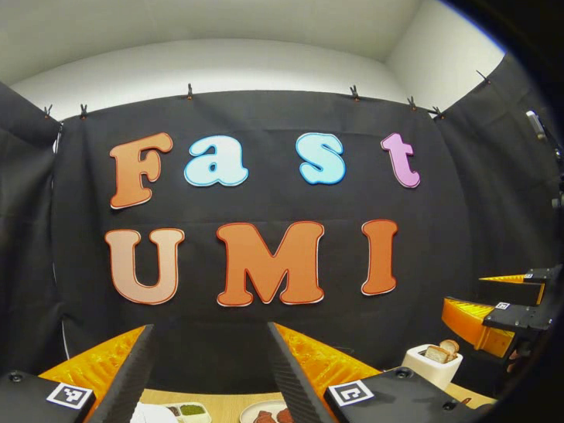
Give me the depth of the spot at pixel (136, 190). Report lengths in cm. 82.5 cm
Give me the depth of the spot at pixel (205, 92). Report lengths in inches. 41.1 in
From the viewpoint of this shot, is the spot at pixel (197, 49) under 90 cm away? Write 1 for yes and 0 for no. 0
